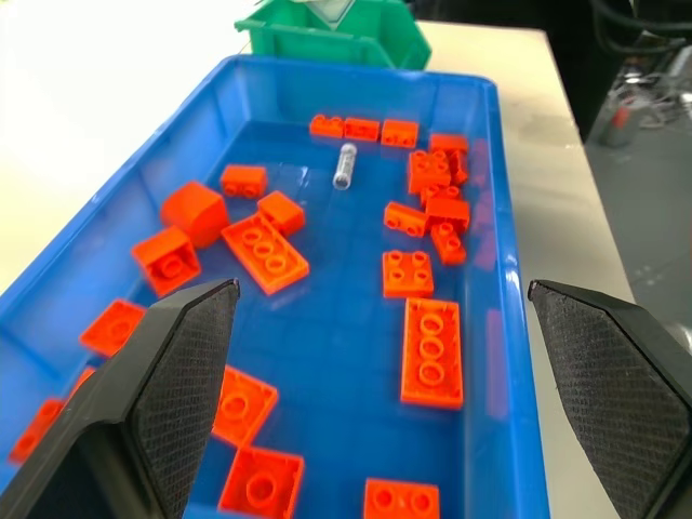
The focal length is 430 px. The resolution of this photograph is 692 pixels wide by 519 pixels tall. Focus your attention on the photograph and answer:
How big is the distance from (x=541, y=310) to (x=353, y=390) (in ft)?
0.435

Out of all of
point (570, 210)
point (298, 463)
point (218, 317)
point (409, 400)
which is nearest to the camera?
point (218, 317)

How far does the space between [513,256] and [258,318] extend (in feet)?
0.449

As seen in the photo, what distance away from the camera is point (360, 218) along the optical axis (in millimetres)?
295

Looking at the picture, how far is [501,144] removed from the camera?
0.904ft

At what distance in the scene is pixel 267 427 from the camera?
196mm

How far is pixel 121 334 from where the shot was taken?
214mm

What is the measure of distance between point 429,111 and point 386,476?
0.286 m

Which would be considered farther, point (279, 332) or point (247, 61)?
point (247, 61)

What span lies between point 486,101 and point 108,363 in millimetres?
318

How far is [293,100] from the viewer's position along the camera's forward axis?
0.365m

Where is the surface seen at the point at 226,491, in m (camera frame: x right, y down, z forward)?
(-0.047, 0.090, 0.166)

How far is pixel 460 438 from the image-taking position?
195 mm

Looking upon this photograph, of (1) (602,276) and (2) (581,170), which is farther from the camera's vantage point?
(2) (581,170)

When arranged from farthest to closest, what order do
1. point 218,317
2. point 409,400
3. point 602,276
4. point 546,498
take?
point 602,276, point 409,400, point 546,498, point 218,317

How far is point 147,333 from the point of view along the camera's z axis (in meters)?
0.069

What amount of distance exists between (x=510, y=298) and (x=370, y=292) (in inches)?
3.40

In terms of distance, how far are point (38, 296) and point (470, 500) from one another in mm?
205

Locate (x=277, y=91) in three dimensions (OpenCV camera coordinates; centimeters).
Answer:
(-5.8, -14.7, 36.2)

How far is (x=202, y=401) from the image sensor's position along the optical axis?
0.255 ft

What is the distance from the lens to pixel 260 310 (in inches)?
9.44

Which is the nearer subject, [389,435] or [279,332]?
[389,435]

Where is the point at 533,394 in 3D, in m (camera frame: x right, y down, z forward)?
(0.070, 0.049, 0.158)
